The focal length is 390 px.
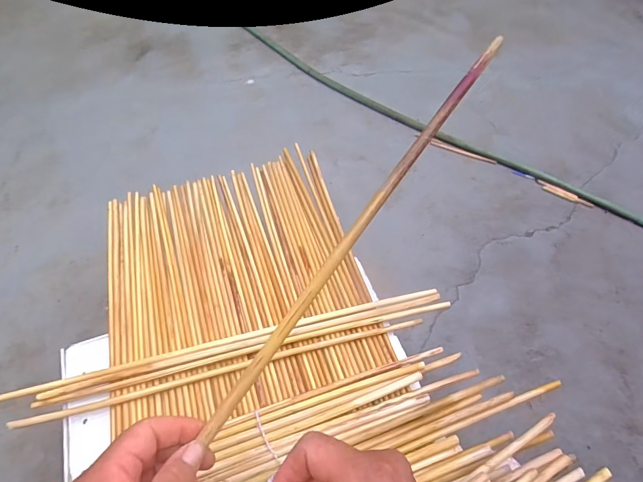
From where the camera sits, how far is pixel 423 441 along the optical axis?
474 mm

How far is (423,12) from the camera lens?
162.9 cm

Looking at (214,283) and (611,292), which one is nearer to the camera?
(214,283)

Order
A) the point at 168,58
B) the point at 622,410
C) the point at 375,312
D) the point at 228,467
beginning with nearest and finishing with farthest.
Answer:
the point at 228,467 → the point at 375,312 → the point at 622,410 → the point at 168,58

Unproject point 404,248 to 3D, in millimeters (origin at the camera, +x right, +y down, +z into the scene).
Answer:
(202, 18, 938)

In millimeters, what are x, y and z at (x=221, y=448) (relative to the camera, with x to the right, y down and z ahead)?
(-115, 242, 468)

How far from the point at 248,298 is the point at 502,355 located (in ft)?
1.825

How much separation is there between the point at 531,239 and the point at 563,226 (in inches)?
4.44

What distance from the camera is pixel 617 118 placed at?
4.024 ft

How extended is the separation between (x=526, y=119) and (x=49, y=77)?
60.98 inches

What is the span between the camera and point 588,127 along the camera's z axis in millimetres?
1211

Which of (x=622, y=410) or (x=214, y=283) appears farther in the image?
(x=622, y=410)

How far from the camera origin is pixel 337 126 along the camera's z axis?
1200mm

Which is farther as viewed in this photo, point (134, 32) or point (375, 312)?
point (134, 32)

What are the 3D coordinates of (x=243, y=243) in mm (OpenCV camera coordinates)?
(-125, 4, 652)

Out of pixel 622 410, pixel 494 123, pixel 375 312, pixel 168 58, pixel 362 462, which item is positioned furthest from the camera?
pixel 168 58

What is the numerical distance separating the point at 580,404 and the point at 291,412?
0.623 meters

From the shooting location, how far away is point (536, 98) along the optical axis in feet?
4.129

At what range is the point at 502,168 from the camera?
1.097m

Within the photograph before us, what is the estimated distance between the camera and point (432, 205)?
100.9cm

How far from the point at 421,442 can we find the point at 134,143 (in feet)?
3.529

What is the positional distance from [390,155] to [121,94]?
858 mm

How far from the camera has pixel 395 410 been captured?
48.7 centimetres
